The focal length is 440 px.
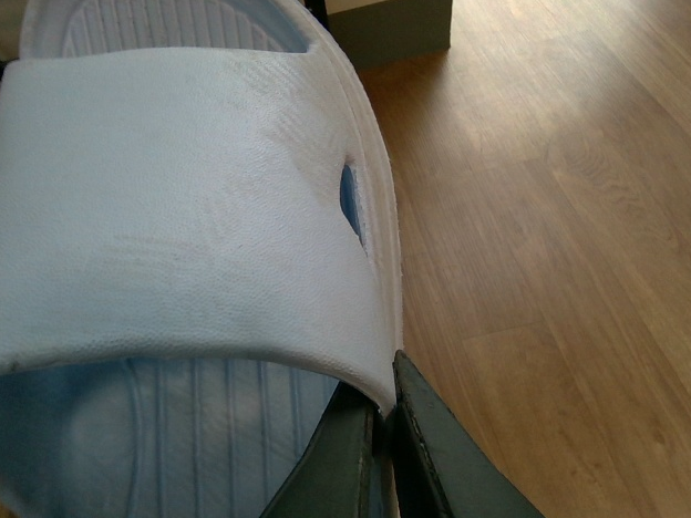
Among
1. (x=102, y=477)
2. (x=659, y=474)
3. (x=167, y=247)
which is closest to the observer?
(x=167, y=247)

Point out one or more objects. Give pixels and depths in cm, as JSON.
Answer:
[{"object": "held slide", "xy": [179, 216], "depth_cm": 7.1}]

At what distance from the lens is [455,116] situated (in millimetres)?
745

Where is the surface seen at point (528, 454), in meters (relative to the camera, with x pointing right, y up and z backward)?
(0.195, -0.209, -0.463)

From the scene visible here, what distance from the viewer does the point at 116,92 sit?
0.283 ft

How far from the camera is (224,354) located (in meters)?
0.064

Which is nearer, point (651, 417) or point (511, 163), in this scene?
point (651, 417)

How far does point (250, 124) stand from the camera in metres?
0.084

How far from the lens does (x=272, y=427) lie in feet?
0.377

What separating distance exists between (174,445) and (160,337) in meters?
0.068

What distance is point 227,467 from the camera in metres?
0.112

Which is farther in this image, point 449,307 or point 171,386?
point 449,307

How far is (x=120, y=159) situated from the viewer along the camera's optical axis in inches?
3.02

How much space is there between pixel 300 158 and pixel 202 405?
0.242 feet

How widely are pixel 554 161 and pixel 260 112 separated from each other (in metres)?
0.694

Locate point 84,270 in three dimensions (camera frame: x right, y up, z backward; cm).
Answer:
(-3.9, -0.2, -6.6)

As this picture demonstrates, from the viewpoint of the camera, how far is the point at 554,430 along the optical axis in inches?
18.61
